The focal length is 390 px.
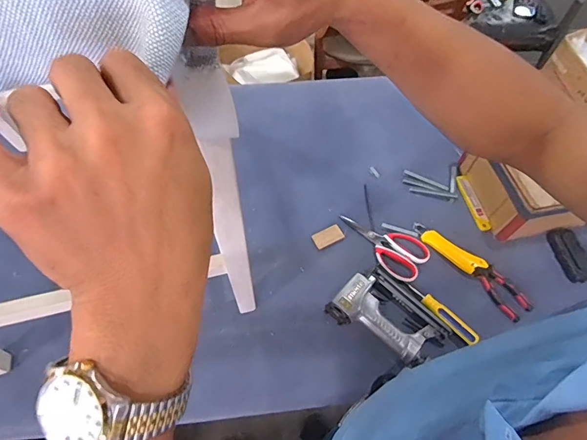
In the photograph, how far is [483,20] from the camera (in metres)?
1.656

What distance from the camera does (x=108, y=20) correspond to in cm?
21.1

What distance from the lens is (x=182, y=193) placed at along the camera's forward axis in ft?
0.564

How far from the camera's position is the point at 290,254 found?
0.786 meters

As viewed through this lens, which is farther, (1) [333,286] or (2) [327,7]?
(1) [333,286]

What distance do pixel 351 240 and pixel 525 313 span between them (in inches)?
13.95

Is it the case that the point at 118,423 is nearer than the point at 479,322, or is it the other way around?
the point at 118,423

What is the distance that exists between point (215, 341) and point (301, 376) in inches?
6.60

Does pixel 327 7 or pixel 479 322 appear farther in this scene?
pixel 479 322

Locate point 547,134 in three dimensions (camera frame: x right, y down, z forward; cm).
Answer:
(21.0, -7.1, 32.4)

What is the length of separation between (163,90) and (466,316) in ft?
2.350

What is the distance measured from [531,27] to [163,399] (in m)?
2.064

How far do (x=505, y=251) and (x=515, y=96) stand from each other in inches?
22.64

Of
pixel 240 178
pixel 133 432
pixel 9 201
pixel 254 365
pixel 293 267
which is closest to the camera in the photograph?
pixel 9 201

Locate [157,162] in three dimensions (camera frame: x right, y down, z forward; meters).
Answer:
(-0.056, -0.024, 0.161)

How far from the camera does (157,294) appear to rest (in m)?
0.173

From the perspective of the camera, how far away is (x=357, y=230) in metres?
0.816

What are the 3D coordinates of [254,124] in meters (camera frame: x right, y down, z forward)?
(-0.094, -0.227, 0.931)

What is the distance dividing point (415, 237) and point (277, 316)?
328 millimetres

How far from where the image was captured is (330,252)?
794 mm

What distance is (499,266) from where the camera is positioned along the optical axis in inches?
30.83

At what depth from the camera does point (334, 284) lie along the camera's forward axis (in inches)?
29.81

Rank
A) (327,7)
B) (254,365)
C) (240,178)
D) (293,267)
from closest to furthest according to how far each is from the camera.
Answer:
1. (327,7)
2. (254,365)
3. (293,267)
4. (240,178)
